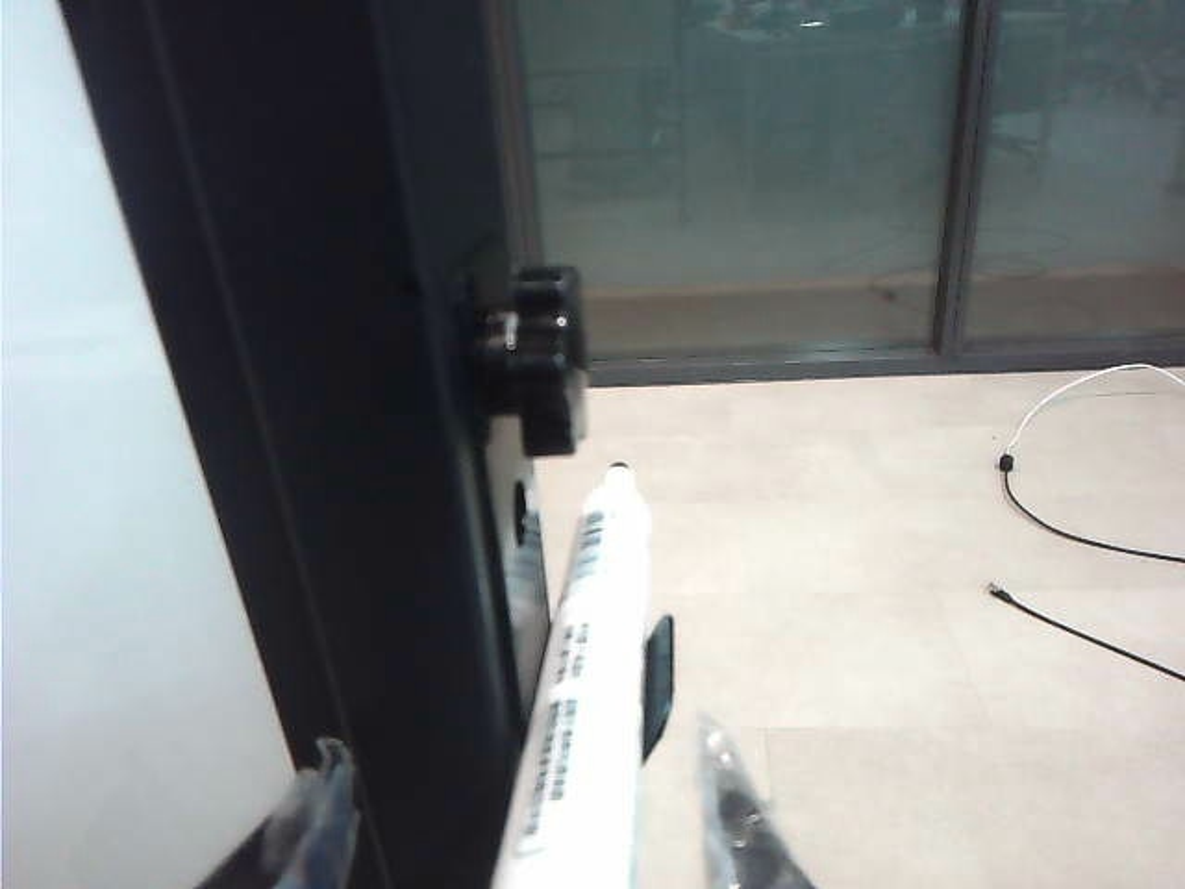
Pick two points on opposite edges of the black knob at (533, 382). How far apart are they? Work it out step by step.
Physical size ≈ 2.1 cm
Edge pixels: (533, 267), (533, 454)
Size in pixels = 454 − 267 = 187 px
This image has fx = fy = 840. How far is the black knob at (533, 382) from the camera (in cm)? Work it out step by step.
Depth = focal length × physical size / size in pixels = 840 × 2.1 / 187 = 9.4 cm
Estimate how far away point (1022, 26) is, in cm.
177.9
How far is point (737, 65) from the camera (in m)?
1.834
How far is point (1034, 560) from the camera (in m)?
1.491
